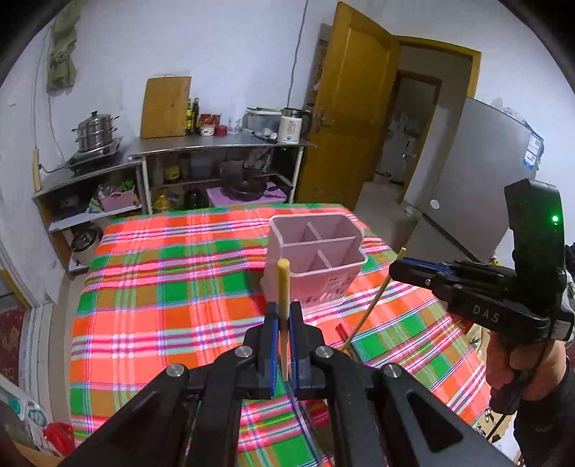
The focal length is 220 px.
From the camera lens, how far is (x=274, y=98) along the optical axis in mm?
1462

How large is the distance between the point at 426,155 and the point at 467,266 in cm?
305.3

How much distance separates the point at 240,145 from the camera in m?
1.159

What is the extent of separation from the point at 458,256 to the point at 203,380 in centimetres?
128.2

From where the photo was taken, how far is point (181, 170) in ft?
4.469

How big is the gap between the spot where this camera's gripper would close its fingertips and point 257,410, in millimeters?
207

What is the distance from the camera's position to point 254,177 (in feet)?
5.161

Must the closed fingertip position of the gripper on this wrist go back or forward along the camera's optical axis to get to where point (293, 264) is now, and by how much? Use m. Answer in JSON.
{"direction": "forward", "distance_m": 0.209}

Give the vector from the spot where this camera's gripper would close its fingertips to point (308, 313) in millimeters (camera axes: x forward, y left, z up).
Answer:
(245, -41, -74)

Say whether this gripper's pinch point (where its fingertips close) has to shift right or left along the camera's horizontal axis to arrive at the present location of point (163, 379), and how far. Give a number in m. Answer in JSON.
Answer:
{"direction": "left", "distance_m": 0.040}

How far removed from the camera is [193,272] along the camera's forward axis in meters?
0.388

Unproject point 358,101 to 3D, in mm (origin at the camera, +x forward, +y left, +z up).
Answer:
(1423, -594, 1223)

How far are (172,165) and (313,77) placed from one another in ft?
4.499

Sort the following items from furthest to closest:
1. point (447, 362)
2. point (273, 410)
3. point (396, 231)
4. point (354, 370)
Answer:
point (396, 231), point (447, 362), point (273, 410), point (354, 370)

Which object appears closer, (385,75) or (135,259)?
(135,259)

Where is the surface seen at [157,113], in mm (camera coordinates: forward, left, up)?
(1078, 856, 920)

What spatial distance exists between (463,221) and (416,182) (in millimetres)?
2101

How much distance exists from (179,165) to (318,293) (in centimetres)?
142.8

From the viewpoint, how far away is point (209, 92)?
119.8 cm

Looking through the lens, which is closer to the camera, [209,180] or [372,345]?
[372,345]

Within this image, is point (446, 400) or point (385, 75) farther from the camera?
point (385, 75)

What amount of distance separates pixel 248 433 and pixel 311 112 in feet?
5.647

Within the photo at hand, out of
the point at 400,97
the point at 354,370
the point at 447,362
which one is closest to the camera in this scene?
the point at 354,370

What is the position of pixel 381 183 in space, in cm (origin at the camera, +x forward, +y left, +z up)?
(340.5, -164.0, 115.4)

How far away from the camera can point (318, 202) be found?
1950 millimetres

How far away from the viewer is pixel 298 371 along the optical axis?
0.069 metres

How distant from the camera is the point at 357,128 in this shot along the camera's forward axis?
161.0 cm
